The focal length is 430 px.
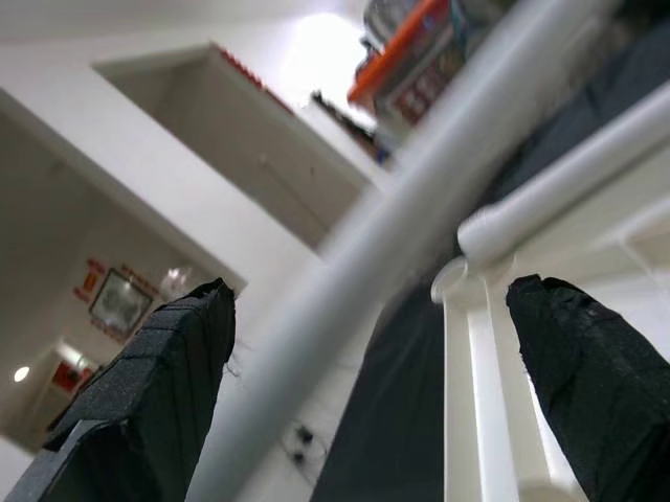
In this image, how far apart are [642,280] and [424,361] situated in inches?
9.88

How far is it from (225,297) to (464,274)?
406 millimetres

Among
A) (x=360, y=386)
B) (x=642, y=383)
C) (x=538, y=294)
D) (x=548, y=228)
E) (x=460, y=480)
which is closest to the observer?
(x=642, y=383)

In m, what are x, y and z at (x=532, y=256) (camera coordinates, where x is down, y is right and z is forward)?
(0.005, 0.183, 0.397)

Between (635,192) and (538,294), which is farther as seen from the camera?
(635,192)

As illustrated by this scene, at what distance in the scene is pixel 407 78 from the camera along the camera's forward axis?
1.005 meters

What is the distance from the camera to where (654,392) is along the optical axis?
0.206 feet

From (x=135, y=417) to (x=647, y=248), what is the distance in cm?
32.2

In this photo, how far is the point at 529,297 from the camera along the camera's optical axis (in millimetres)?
92

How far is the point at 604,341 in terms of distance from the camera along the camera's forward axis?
2.87 inches

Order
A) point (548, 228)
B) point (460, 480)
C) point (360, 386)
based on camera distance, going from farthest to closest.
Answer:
1. point (360, 386)
2. point (548, 228)
3. point (460, 480)

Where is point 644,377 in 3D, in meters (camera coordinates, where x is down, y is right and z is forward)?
(0.019, 0.047, 0.065)

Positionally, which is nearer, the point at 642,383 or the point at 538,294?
the point at 642,383

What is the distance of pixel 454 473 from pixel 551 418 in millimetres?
237

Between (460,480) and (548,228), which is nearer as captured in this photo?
(460,480)

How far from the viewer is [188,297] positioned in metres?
0.097

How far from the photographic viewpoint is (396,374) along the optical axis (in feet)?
1.736

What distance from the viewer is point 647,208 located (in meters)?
0.333

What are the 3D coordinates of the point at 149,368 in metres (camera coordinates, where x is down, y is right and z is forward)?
(0.018, -0.029, 0.066)

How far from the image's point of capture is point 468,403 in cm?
33.8

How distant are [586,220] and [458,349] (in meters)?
0.160

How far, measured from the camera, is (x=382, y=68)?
1005mm
